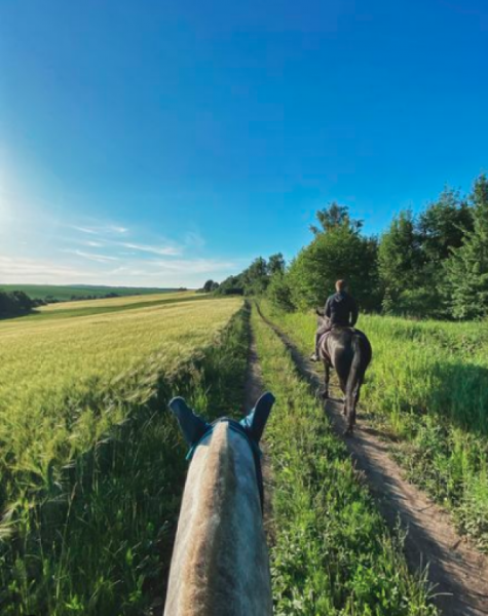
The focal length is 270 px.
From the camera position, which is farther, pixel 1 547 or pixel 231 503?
pixel 1 547

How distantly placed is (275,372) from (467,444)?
16.7ft

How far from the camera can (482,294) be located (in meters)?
15.8

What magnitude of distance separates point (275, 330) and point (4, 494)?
690 inches

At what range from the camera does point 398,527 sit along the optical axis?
2.75 meters

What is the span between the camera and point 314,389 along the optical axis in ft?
24.1

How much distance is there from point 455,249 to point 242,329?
16.0 m

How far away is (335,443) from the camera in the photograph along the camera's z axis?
4.54 meters

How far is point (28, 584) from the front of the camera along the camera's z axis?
223cm

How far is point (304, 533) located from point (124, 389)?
4.17m

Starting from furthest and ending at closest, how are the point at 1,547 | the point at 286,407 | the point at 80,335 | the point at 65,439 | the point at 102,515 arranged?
the point at 80,335 > the point at 286,407 > the point at 65,439 > the point at 102,515 > the point at 1,547

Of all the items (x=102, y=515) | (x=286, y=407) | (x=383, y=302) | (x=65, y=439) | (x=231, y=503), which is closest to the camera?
(x=231, y=503)

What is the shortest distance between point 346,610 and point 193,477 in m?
2.15

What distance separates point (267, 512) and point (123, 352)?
7182 millimetres

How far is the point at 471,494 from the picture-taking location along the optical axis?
3.35 metres

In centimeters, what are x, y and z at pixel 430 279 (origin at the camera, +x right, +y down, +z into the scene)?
(1448, -219, 2097)

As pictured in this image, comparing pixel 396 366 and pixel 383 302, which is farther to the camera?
pixel 383 302

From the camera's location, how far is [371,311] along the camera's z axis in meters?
20.0

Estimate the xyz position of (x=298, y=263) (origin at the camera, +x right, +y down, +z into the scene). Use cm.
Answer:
(427, -350, 2123)

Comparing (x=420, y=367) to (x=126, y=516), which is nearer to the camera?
(x=126, y=516)

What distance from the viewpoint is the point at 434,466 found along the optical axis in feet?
13.2

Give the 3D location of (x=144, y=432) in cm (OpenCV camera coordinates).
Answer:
(-155, 194, 420)

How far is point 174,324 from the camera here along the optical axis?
737 inches
